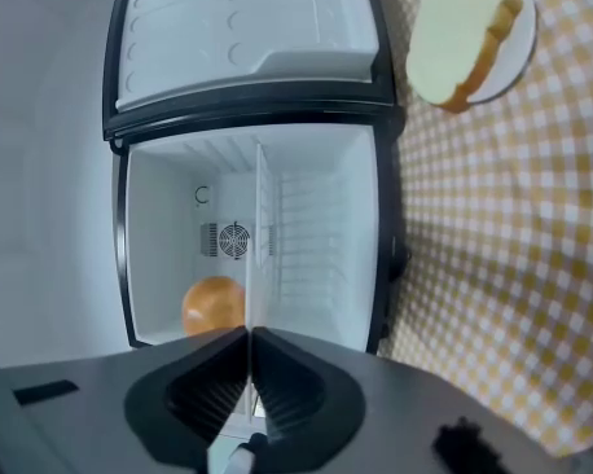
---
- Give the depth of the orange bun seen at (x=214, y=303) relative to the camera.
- Measured from the camera, the orange bun seen at (x=214, y=303) is 128 mm away.
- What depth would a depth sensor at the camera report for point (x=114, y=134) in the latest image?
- From where the picture was taken, point (x=114, y=134) in the latest image is about 204 mm away.
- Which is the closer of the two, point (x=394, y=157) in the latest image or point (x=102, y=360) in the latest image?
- When point (x=394, y=157) in the latest image and point (x=102, y=360) in the latest image are compared by distance to the camera, the closer is point (x=102, y=360) in the latest image.
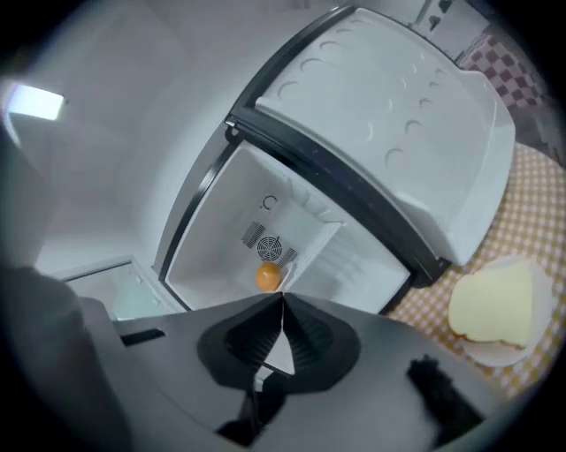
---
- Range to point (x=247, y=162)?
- The range from the camera to point (x=247, y=162) is 252 mm.
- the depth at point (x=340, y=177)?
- Point (x=340, y=177) is at a depth of 147 mm.
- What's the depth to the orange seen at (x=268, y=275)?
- The range from the camera to the orange seen at (x=268, y=275) is 304 mm.
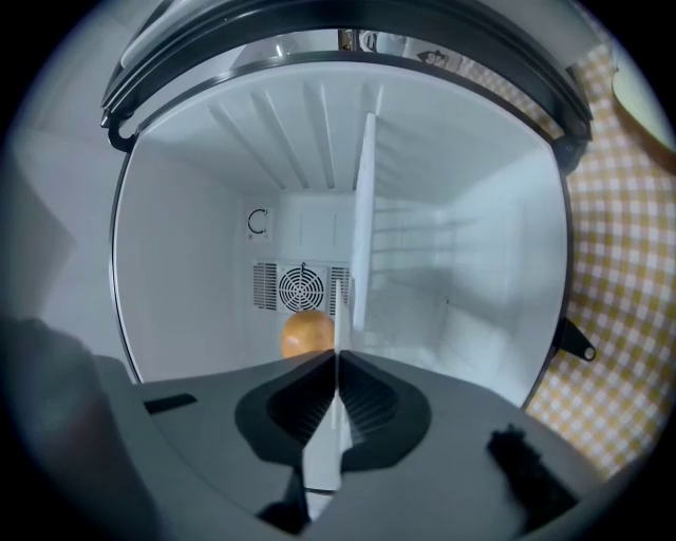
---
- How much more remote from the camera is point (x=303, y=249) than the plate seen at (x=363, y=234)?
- The depth gap between the plate seen at (x=363, y=234) and the farther point (x=303, y=249) is 160 mm.
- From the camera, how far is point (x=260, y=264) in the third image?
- Looking through the camera, point (x=260, y=264) in the third image is about 279 mm away.
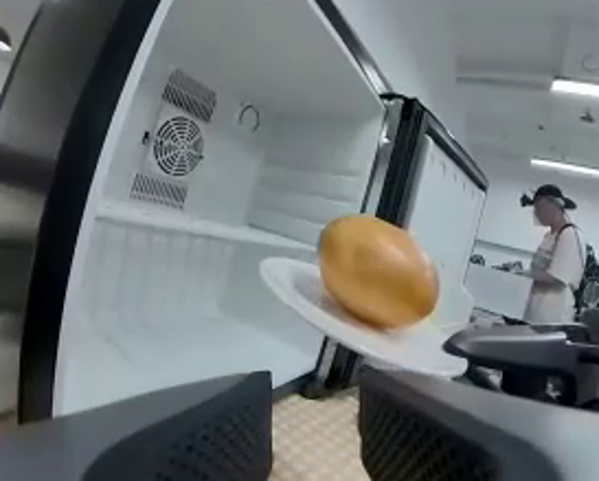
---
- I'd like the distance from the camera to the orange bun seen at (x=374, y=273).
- The estimated depth of the orange bun seen at (x=374, y=273) from the camera is 202 mm.
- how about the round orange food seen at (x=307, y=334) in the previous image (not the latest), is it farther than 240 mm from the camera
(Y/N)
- N
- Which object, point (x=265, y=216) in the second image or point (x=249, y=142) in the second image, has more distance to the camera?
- Between point (x=265, y=216) in the second image and point (x=249, y=142) in the second image, the more distant from the lens is point (x=265, y=216) in the second image.
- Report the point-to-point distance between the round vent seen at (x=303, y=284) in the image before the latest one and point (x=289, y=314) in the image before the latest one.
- From the round vent seen at (x=303, y=284) in the image before the latest one to point (x=289, y=314) in the image before the latest one it is 63 mm.
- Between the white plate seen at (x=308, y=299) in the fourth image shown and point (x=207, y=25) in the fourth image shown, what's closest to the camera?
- Of the white plate seen at (x=308, y=299) in the fourth image shown and point (x=207, y=25) in the fourth image shown, the one in front from the camera's view is the white plate seen at (x=308, y=299) in the fourth image shown.
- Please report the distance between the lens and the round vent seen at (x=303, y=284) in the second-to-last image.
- The estimated depth of the round vent seen at (x=303, y=284) in the second-to-last image from the camera is 276 mm.
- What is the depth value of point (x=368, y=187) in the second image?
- The estimated depth of point (x=368, y=187) in the second image from the camera is 141 mm.
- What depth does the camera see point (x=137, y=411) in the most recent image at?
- The estimated depth of point (x=137, y=411) in the most recent image from the camera is 80 mm.
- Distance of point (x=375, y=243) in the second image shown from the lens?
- The distance from the camera to point (x=375, y=243) in the second image shown comes out to 192 mm.
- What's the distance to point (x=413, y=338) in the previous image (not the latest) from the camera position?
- The depth of point (x=413, y=338) in the previous image (not the latest) is 286 mm.
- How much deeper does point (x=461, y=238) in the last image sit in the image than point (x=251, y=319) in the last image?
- Depth-wise, point (x=461, y=238) in the last image exceeds point (x=251, y=319) in the last image by 118 mm.
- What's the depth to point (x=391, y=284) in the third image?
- Along the camera's viewing axis, point (x=391, y=284) in the third image is 283 mm out.
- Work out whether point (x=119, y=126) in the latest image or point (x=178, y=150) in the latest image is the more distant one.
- From the camera's viewpoint, the farther of point (x=119, y=126) in the latest image and point (x=178, y=150) in the latest image is point (x=178, y=150) in the latest image.
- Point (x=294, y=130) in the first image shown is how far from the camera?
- The distance from the camera to point (x=294, y=130) in the first image shown comes out to 265 mm.
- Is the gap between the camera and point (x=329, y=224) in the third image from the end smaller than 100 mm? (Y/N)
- N
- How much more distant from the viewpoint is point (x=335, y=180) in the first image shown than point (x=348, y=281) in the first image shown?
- How much farther point (x=335, y=180) in the first image shown is than point (x=348, y=281) in the first image shown from the camera: 89 mm.
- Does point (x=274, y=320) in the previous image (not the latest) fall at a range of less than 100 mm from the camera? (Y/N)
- N
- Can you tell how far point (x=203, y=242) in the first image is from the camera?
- The estimated depth of point (x=203, y=242) in the first image from the camera is 474 mm.
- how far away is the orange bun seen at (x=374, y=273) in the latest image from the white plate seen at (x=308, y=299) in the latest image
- A straight line from the white plate seen at (x=308, y=299) in the latest image to the orange bun seen at (x=374, y=273) in the latest image would be 44 mm long.
